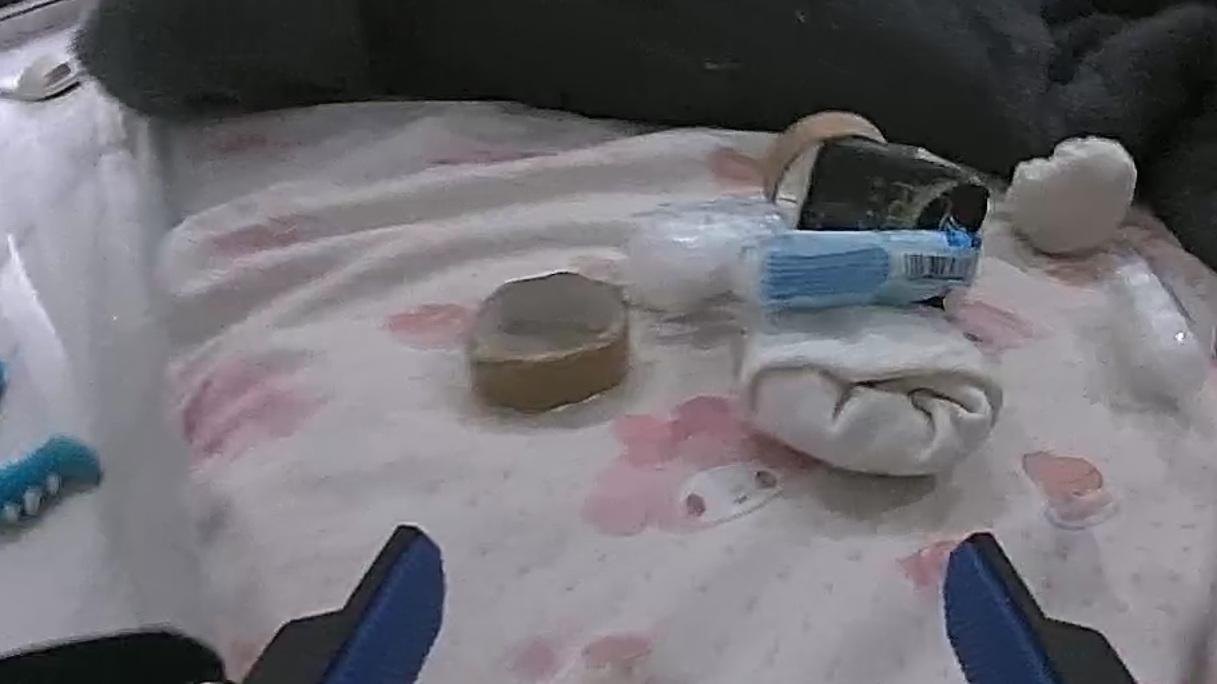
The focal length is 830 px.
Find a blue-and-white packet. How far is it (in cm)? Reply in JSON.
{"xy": [871, 267], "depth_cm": 23.6}
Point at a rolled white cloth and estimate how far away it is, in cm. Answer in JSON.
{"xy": [871, 401], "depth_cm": 22.3}
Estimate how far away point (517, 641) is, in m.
0.19
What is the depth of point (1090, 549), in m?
0.22
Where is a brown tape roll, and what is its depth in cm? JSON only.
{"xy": [551, 337], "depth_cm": 24.7}
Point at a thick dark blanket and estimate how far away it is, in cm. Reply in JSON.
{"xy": [698, 3], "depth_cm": 38.8}
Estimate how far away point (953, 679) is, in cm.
18.8
